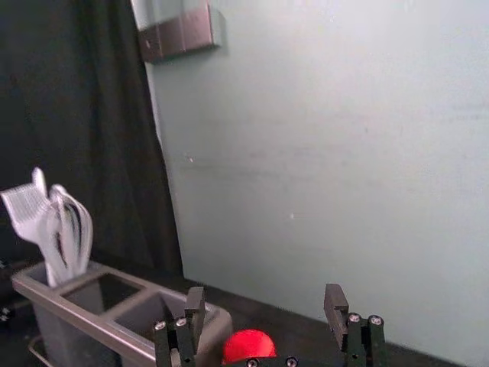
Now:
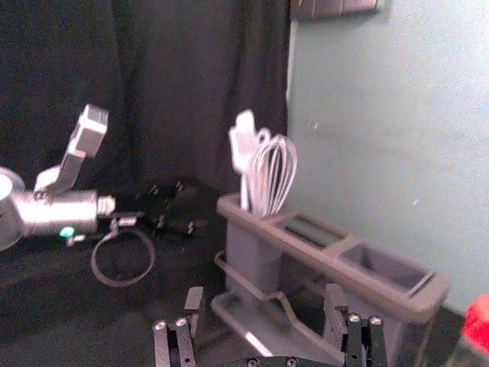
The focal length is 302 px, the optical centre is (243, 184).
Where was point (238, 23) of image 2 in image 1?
[87, 69]
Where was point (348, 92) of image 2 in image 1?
[211, 123]
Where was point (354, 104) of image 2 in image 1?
[219, 133]
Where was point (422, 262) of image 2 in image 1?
[311, 272]
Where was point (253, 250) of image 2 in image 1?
[59, 326]
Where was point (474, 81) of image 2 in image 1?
[307, 99]
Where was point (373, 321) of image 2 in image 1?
on the gripper
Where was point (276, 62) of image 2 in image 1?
[139, 103]
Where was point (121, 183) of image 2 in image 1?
out of view
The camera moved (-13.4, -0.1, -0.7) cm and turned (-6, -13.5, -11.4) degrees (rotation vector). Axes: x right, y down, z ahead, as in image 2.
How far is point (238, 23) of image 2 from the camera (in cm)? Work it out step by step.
In image 1: (87, 69)
Lens distortion: small
With the camera's turn undone = (87, 69) rotated by (6, 13.5, 11.4) degrees = (190, 21)
Parallax in x = 190 - 238 = -48 px
Pixels from centre = 190 - 243 = -53 px
Depth = (focal length · move right - pixels from centre · move ahead) / parallax = (302 · (-13.4) - (-53) · (-0.7)) / (-48) = (-4046.8 - 37.1) / (-48) = -4083.9 / (-48) = 85.1 cm
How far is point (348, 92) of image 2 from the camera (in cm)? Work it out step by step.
In image 1: (211, 123)
Lens distortion: small
With the camera's turn undone = (211, 123) rotated by (6, 13.5, 11.4) degrees = (299, 91)
Parallax in x = 299 - 348 = -49 px
Pixels from centre = 299 - 243 = 56 px
Depth = (focal length · move right - pixels from centre · move ahead) / parallax = (302 · (-13.4) - 56 · (-0.7)) / (-49) = (-4046.8 - (-39.2)) / (-49) = -4007.6 / (-49) = 81.8 cm
